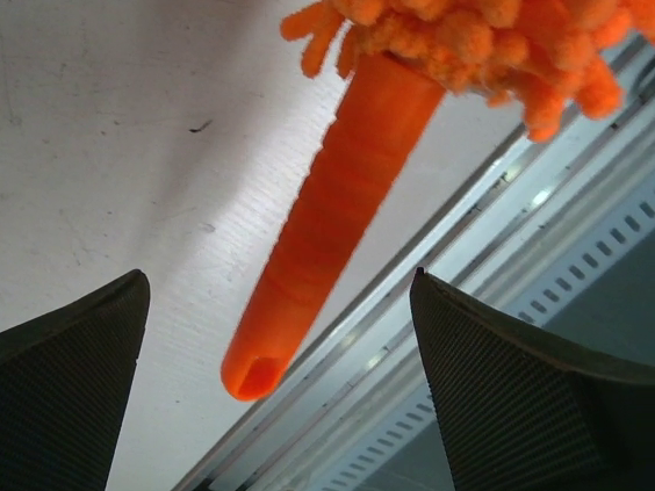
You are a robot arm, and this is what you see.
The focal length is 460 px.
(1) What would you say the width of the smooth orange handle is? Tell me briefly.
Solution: The breadth of the smooth orange handle is about 21 millimetres.
